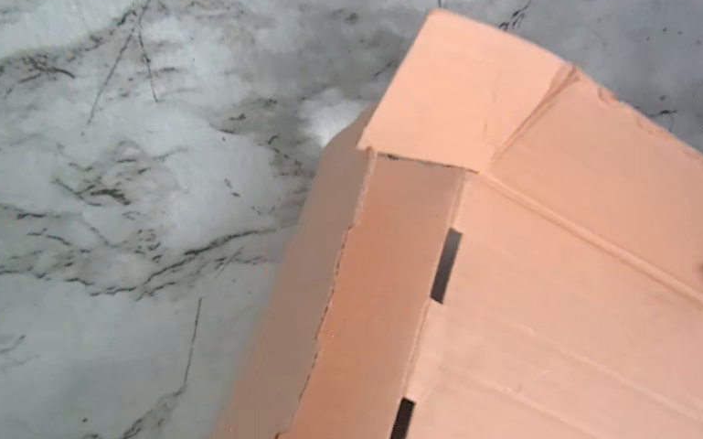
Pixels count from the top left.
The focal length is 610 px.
Which is closer: point <694, 78>, point <11, 309>? -> point <11, 309>
point <14, 108> vs point <319, 123>, which is further away -> point <319, 123>
Tell me the distance from the viewpoint to point <179, 55>. Report lengths in cm. -> 18.6
What is the depth value of point <689, 158> in cm? -> 15.7
How far off is point <181, 170> from whoever took this picture in cm? -> 17.5
